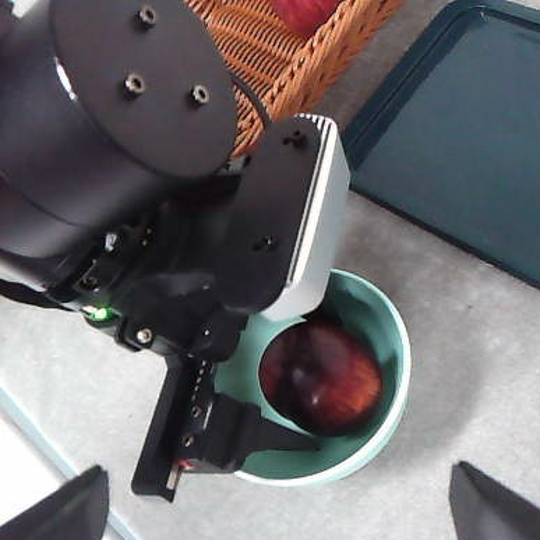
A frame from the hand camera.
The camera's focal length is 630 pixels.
**Question:** Is the bowl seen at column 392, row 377 less than 0.34 m from the gripper's fingertips? Answer yes or no.
**Answer:** yes

**Question:** How much farther forward along the approach axis is the plum than the fingertips (meters)?
**Answer:** 0.173 m

**Question:** For the next grasp on the plum, shift left or shift right?
**Answer:** right

